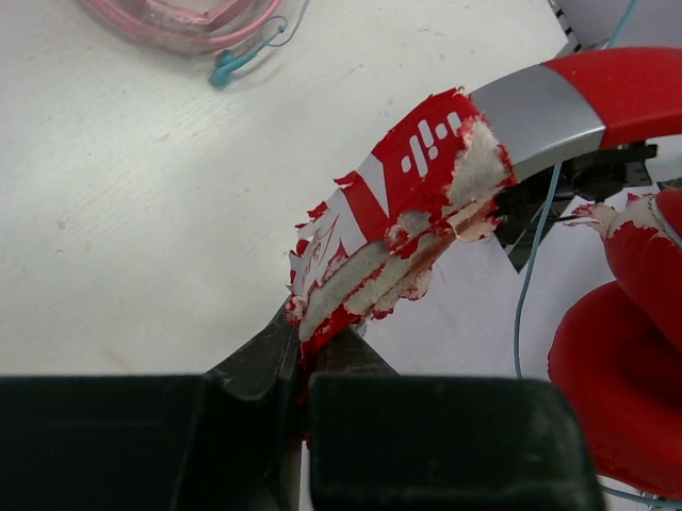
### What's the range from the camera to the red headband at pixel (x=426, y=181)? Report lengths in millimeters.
73 mm from the camera.

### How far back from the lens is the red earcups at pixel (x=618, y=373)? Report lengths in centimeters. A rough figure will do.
The depth is 15 cm.

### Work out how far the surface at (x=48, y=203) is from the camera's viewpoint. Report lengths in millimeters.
That's 302 mm.

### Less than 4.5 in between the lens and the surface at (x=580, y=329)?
no

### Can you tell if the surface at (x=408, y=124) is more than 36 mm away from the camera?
yes

